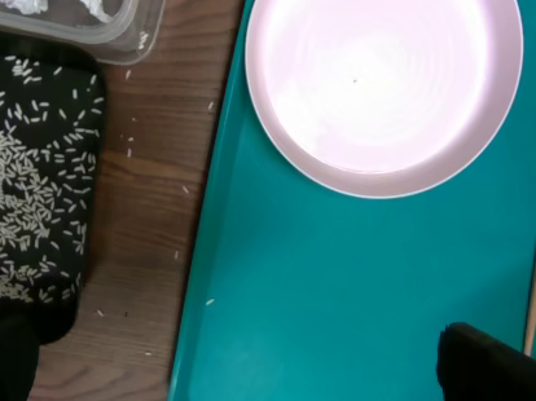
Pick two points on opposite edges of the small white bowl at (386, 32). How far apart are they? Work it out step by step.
True span ≈ 18.5 cm
Edges: (247, 76), (519, 76)
Apparent span = 519 − 247 = 272 px
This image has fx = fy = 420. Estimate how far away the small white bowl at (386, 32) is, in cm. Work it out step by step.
Depth = focal length × true span ÷ apparent span = 420 × 18.5 ÷ 272 = 28.6 cm
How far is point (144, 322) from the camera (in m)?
0.31
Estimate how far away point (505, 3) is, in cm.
27.9
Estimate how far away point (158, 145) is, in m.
0.29
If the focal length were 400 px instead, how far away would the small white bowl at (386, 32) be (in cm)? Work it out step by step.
Depth = focal length × true span ÷ apparent span = 400 × 18.5 ÷ 272 = 27.2 cm
